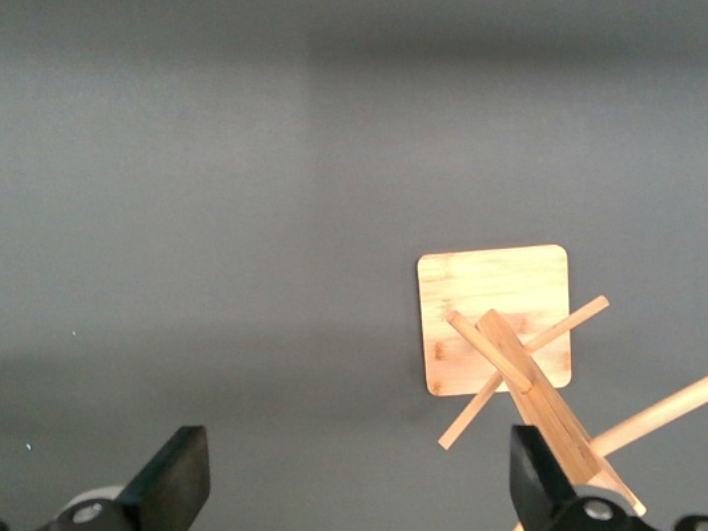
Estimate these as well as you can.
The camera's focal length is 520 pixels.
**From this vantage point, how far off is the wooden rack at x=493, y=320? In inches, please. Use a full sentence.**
The wooden rack at x=493, y=320 sits 20.7 inches from the camera.

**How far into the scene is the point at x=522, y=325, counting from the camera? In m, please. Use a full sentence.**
In this image, the depth of the point at x=522, y=325 is roughly 0.554 metres.

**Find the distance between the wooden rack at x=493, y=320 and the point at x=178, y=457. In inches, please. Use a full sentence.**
In the real scene, the wooden rack at x=493, y=320 and the point at x=178, y=457 are separated by 17.1 inches, point to point.

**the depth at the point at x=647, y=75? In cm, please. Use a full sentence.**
The camera sees the point at x=647, y=75 at a depth of 51.8 centimetres.

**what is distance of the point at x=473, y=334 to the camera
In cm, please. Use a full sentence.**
Looking through the camera, the point at x=473, y=334 is about 32.1 centimetres away.

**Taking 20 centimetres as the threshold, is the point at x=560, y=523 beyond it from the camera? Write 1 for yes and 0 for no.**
0

